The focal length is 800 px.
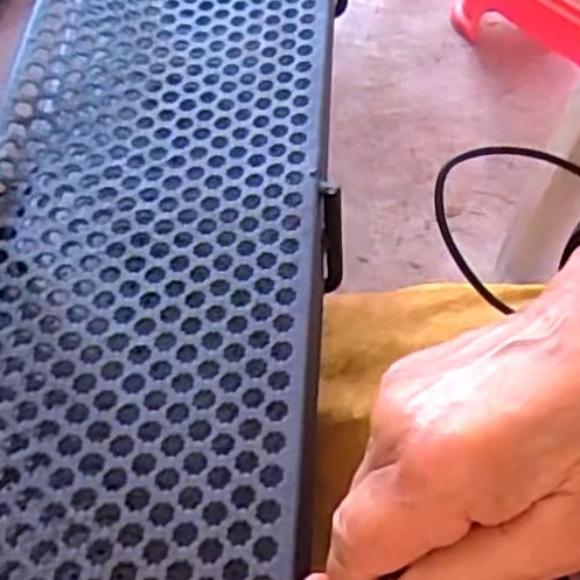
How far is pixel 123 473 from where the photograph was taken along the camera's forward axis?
28.4cm

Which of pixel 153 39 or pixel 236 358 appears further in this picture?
pixel 153 39

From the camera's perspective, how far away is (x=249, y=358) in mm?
302

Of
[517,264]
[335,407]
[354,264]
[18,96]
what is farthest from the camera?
[354,264]

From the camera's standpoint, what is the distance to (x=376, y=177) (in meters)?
1.15

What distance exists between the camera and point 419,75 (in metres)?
1.22

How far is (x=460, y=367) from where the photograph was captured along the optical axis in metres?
0.21

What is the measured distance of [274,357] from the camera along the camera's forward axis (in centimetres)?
30.1

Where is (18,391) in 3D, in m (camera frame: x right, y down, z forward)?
(-0.094, 0.035, 0.302)

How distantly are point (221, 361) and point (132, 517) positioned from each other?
2.40 inches

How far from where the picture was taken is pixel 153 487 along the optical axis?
0.28 meters

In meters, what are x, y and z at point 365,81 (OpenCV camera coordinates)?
(0.117, -0.322, 1.216)

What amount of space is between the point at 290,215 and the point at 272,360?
6.6 centimetres

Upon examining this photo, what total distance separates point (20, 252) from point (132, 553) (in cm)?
13.0

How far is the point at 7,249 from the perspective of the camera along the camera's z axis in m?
0.33

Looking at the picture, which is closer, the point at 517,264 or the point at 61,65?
the point at 61,65

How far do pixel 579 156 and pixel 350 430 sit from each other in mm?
197

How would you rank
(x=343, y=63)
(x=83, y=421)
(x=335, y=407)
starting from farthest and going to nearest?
(x=343, y=63)
(x=335, y=407)
(x=83, y=421)

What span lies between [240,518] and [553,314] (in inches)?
4.87

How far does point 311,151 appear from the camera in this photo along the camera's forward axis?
0.35 meters

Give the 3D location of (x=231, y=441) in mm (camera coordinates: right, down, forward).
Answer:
(-19, 52, 286)

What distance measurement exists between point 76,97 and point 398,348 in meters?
0.20
